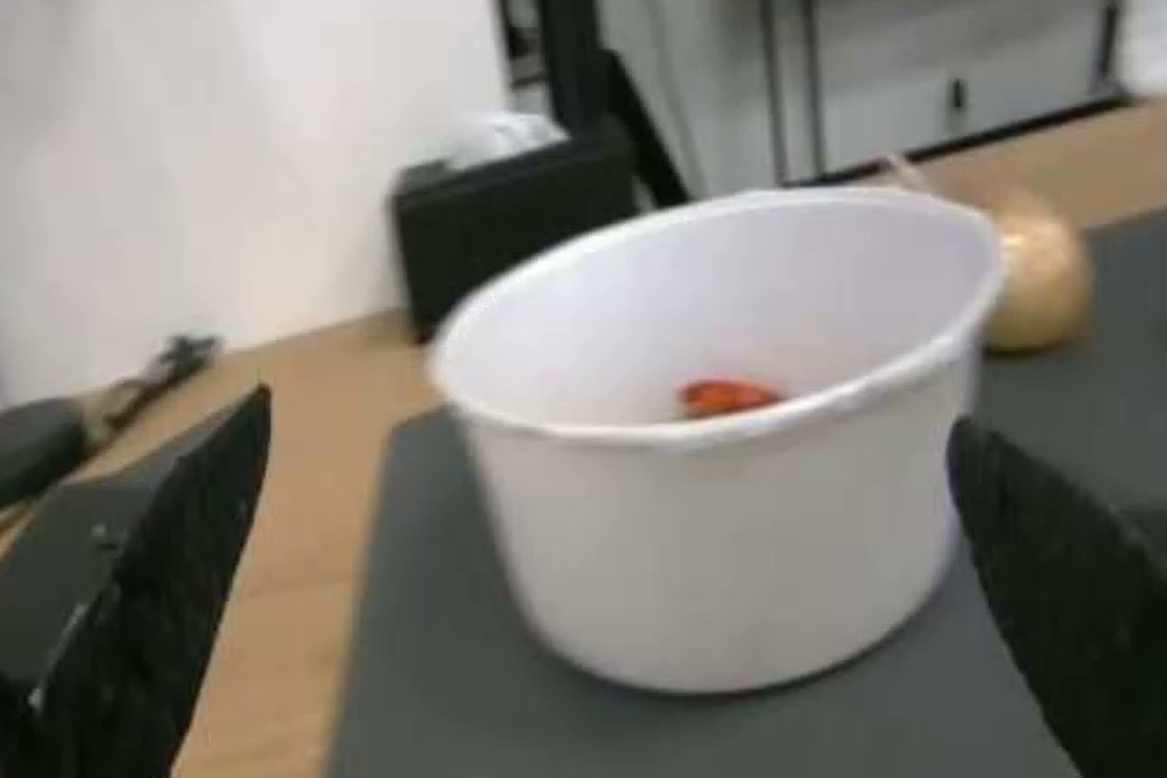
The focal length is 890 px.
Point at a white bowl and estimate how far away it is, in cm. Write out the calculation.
Location: (735, 553)
Opposite edges: (491, 518), (974, 370)
Span in the image = √((974 − 491)² + (518 − 370)²) = 505 px
Real span ≈ 17.6 cm
Depth = focal length × real span ÷ span in the image = 890 × 17.6 ÷ 505 = 31.0 cm
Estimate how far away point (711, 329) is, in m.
0.46
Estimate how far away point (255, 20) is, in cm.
77.7
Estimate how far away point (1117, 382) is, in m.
0.43
